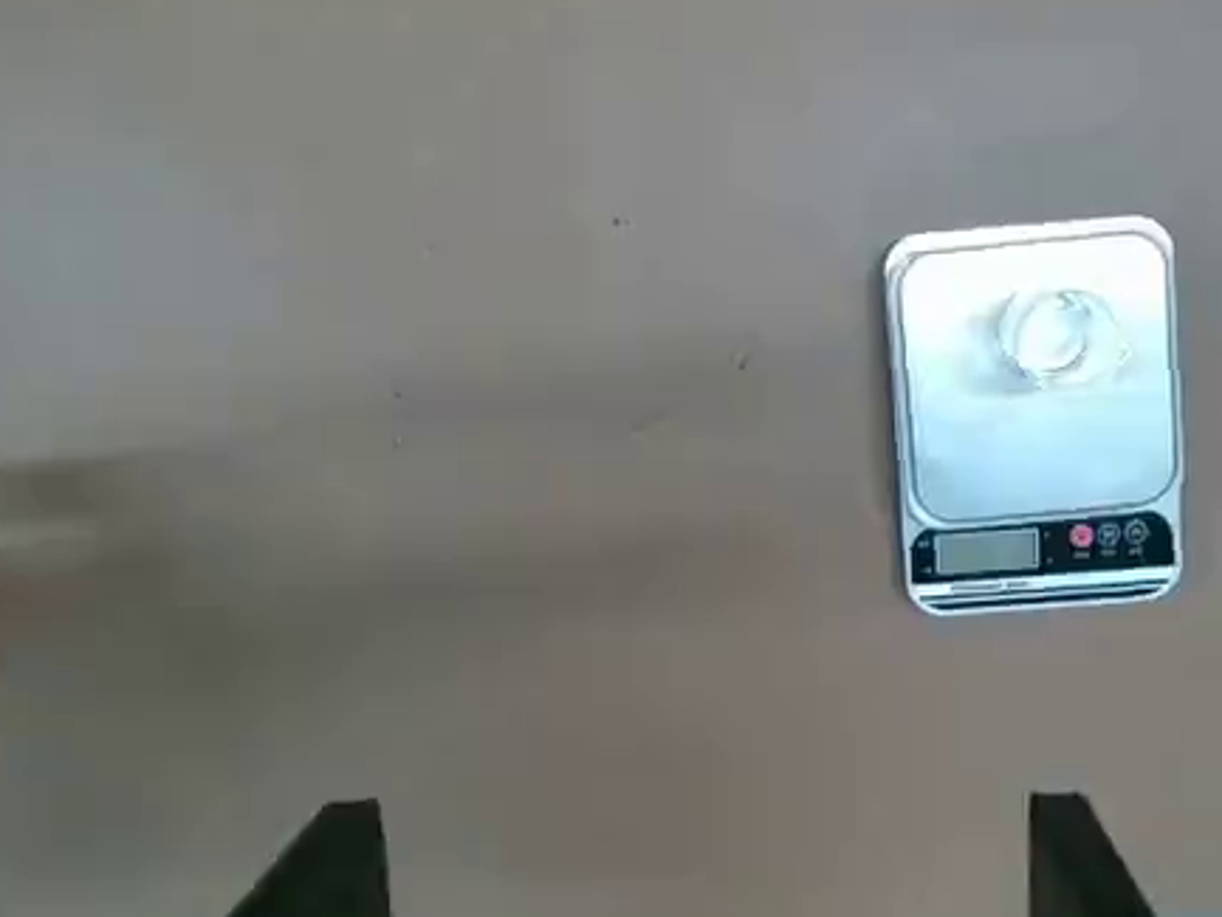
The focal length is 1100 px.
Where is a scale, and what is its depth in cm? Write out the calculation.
Location: (1028, 331)
Edges: (1025, 226), (1048, 603)
Size in the image = √((1048 - 1025)² + (603 - 226)²) = 378 px
Physical size ≈ 20.1 cm
Depth = focal length × physical size / size in the image = 1100 × 20.1 / 378 = 58.5 cm
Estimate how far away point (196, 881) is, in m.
0.64
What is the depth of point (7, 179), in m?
0.58
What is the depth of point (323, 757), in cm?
62.8
